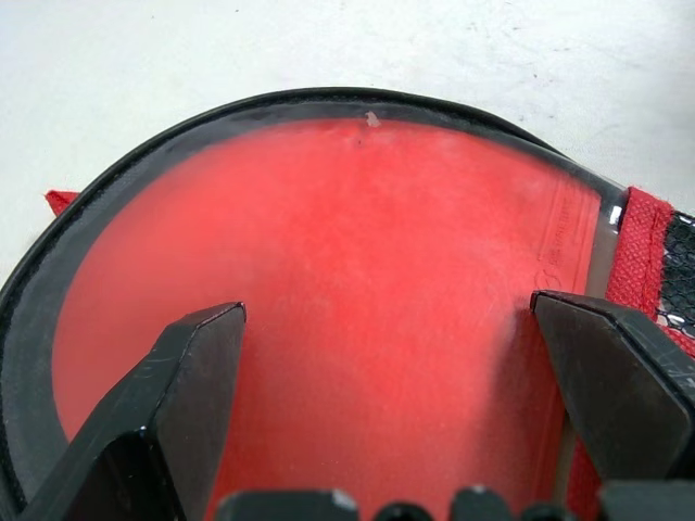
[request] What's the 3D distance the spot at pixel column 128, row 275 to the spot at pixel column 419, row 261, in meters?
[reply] 0.080 meters.
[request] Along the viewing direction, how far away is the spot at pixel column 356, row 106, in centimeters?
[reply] 14.7 centimeters.
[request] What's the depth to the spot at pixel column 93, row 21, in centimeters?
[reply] 20.0 centimeters.
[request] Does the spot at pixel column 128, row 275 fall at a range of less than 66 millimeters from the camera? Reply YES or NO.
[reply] NO.
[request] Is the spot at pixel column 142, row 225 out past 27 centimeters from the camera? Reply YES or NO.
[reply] NO.
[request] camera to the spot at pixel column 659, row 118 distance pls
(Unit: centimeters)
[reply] 14.7 centimeters.
